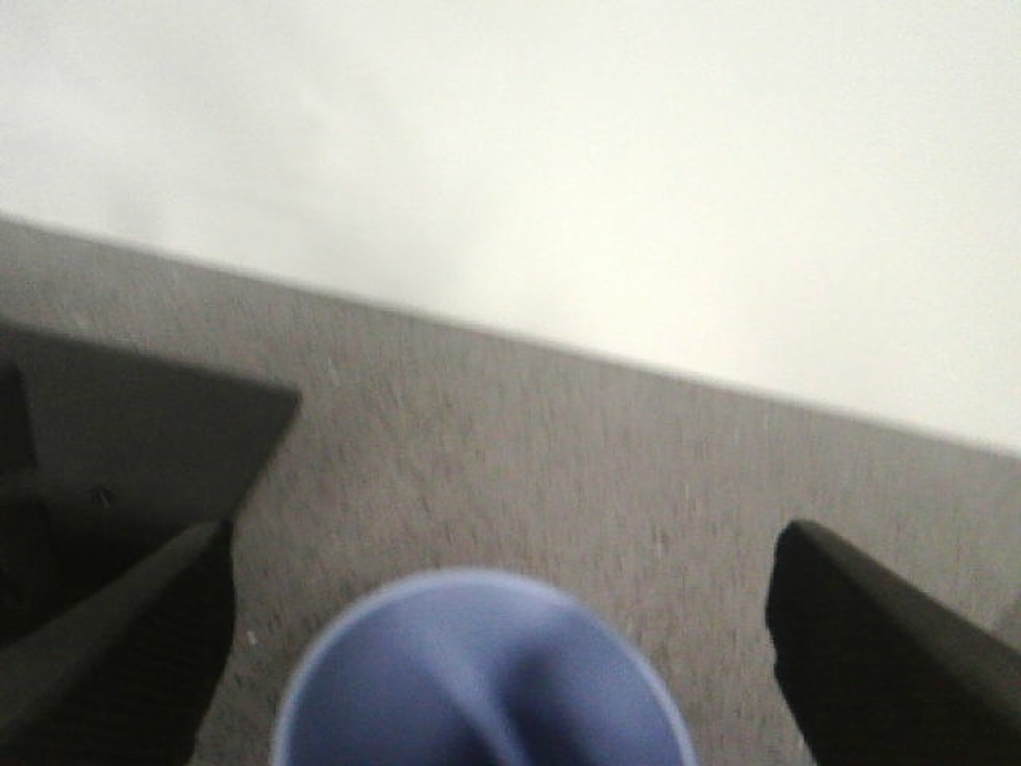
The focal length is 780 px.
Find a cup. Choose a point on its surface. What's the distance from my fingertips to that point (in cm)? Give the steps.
Where the fingertips would meet: at (521, 578), depth ≈ 11.7 cm
Cup: at (480, 688), depth ≈ 21.5 cm
Forward = object depth - fingertip depth = 21.5 - 11.7 = 9.8 cm
Right of the fingertips ≈ -1.0 cm
Down from the fingertips ≈ 5.6 cm
Total distance = sqrt(forward^2 + right^2 + down^2) = sqrt(9.8^2 + (-1.0)^2 + 5.6^2) = 11.3 cm
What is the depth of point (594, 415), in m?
0.427
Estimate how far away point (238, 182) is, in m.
0.442
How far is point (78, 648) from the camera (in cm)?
7.9
